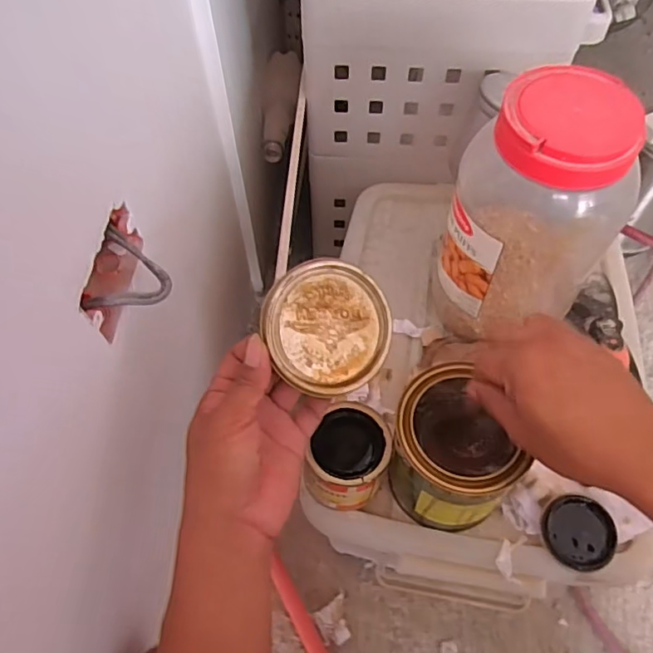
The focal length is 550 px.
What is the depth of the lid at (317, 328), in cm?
38.8
